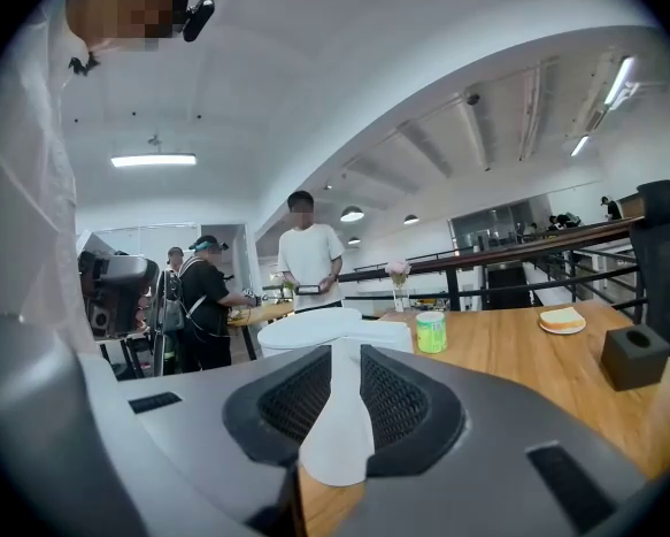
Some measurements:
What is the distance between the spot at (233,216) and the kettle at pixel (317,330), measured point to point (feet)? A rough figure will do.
About 12 feet.
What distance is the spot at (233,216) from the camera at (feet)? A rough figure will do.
Roughly 10 feet from the viewpoint.
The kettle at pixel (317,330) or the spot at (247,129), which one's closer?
The kettle at pixel (317,330) is nearer the lens.
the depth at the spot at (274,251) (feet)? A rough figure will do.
Close to 18 feet.
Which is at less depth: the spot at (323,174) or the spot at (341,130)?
The spot at (341,130) is closest.
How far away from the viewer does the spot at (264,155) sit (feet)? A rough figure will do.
It's roughly 9 feet from the lens.
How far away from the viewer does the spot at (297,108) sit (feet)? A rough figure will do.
6 feet, roughly.
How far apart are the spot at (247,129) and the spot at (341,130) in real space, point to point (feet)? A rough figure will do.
About 7 feet.
